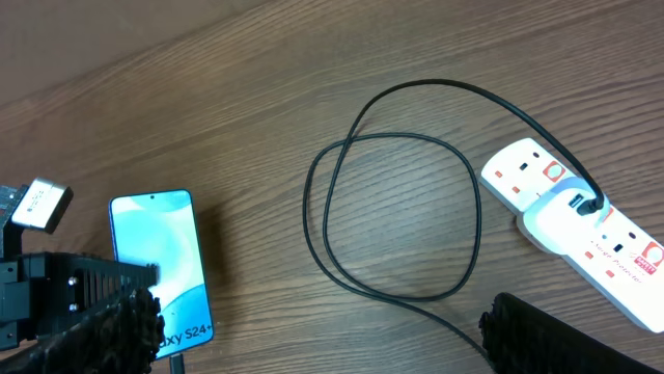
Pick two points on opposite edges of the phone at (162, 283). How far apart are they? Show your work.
Actual span ~ 15.4 cm
Endpoints: (147, 193), (175, 353)
Span in pixels = sqrt((175 - 147)**2 + (353 - 193)**2) = 162 px
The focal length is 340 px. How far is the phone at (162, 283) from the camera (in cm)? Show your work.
Depth = focal length * actual span / span in pixels = 340 * 15.4 / 162 = 32.3 cm
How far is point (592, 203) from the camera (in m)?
0.281
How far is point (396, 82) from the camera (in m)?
0.410
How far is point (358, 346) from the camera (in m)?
0.367
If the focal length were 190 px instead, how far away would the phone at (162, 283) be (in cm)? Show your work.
Depth = focal length * actual span / span in pixels = 190 * 15.4 / 162 = 18.1 cm
